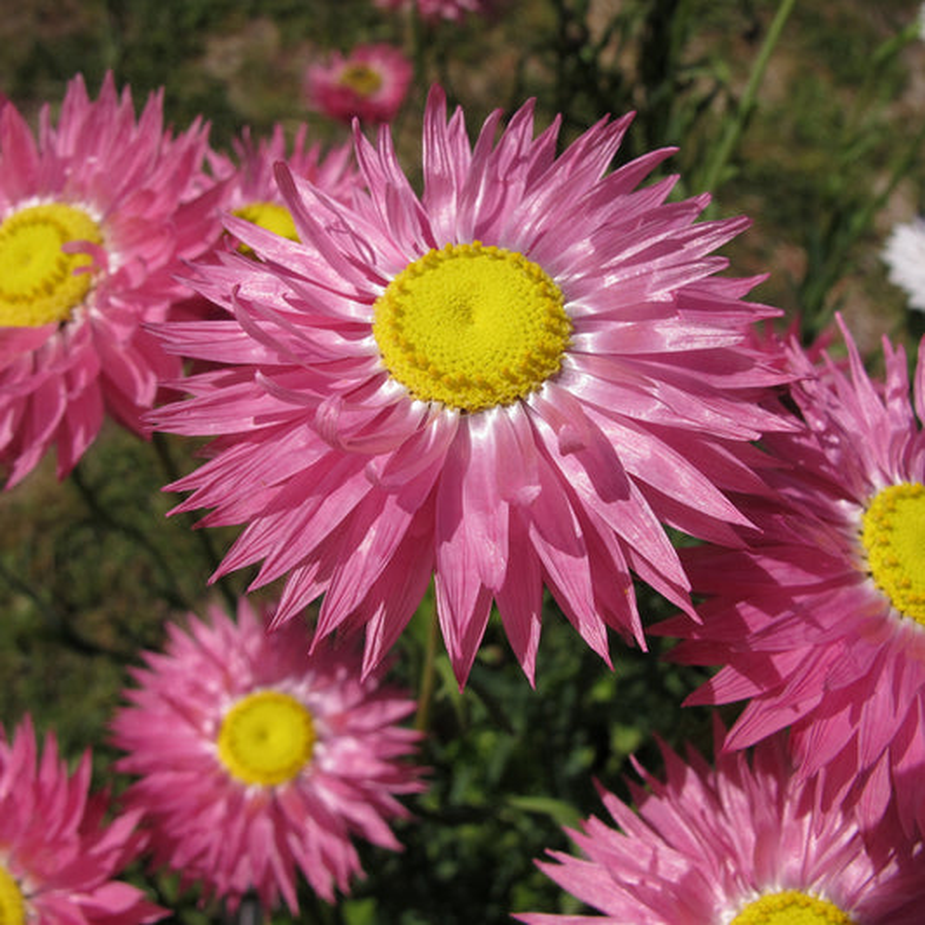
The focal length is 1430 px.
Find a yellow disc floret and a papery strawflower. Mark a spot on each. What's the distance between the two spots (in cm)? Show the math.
Yellow disc floret: at (471, 327), depth: about 11.7 cm
Papery strawflower: at (474, 387), depth: about 11.7 cm
Gap in the image plane: about 0.5 cm
Depth gap = 11.7 - 11.7 = 0.0 cm
Total distance = sqrt(gap in the image plane^2 + depth gap^2) = sqrt(0.5^2 + 0.0^2) = 0.5 cm
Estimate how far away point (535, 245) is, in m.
0.122
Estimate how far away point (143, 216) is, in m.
0.135
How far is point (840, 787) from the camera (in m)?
0.115
